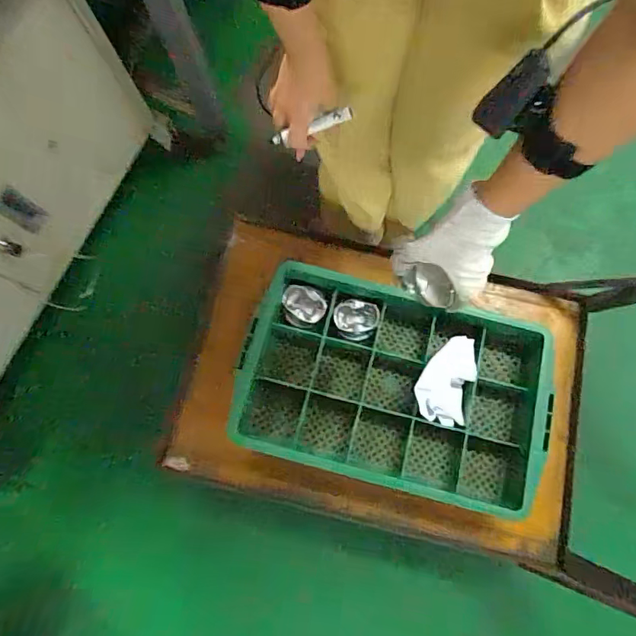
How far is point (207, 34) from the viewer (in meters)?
0.780

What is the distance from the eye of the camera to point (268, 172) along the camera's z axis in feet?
3.474

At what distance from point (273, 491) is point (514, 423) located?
1.676 ft

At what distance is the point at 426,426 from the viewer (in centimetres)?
89.5

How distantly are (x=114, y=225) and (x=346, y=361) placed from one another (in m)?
0.626

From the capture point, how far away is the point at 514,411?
0.896 m

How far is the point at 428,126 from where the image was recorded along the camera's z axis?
673mm

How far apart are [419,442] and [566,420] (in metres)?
0.290

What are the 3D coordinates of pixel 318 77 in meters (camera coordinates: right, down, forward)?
(0.000, -0.290, 0.549)

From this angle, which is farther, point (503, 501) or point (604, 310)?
point (604, 310)

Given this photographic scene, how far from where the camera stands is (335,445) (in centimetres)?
89.4

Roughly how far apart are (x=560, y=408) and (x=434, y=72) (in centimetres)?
67.0

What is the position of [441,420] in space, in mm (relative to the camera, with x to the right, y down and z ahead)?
(220, 179, 855)

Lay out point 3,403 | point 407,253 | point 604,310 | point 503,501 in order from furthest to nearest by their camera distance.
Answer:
point 3,403 → point 604,310 → point 503,501 → point 407,253

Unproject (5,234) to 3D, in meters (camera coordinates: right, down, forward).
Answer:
(-0.541, -0.149, 0.858)

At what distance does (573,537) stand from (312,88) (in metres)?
0.851

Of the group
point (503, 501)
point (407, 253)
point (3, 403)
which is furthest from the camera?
point (3, 403)

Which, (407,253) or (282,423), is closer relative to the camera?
(407,253)

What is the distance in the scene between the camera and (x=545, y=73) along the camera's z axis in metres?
0.349

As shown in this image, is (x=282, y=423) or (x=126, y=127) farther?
(x=126, y=127)

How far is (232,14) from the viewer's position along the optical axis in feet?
2.479

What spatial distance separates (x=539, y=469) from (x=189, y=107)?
950 mm

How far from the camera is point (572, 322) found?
37.44 inches
